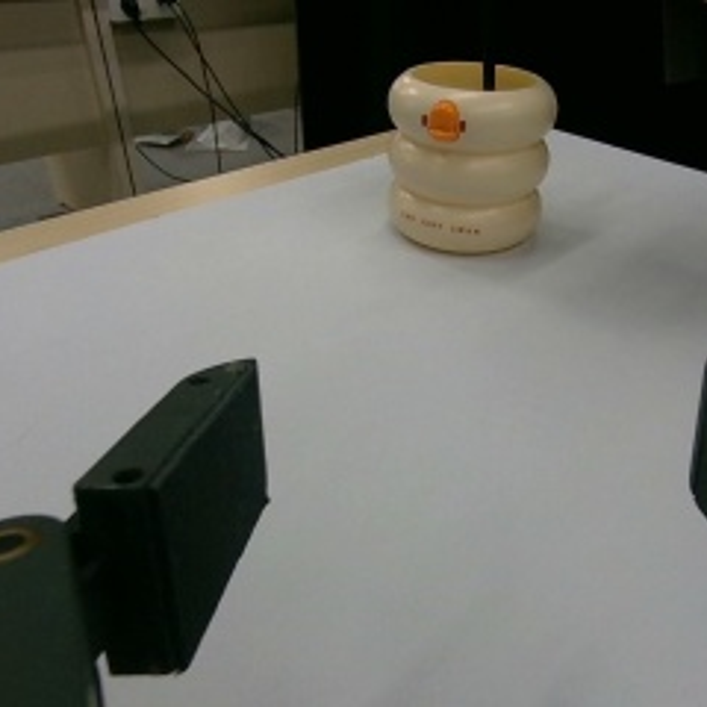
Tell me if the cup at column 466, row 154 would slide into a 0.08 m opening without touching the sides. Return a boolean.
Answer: false
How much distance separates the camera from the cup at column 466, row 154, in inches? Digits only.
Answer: 14.6
